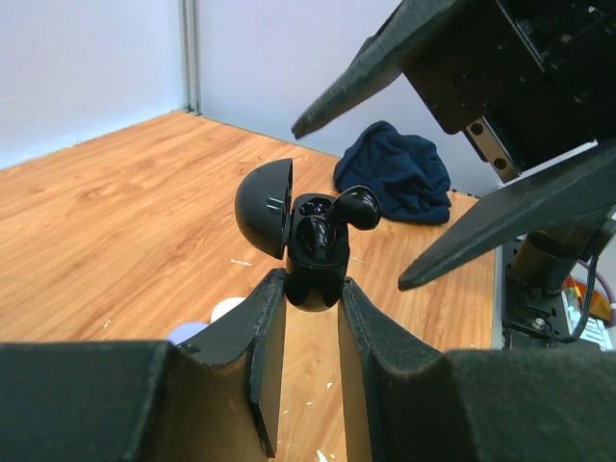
[request] Taking depth into account, what's the distance between the point at <414, 22> and the point at <371, 354> (meters)? Roughly is fine. Digits only.
[reply] 0.11
[request] Measured from the camera, is the point at <173, 64> farther than the point at <271, 406>? (yes/no)
[reply] Yes.
[request] what is distance of the point at <149, 334> to the camera
[meters] Roughly is fine. Digits only.
[reply] 0.35
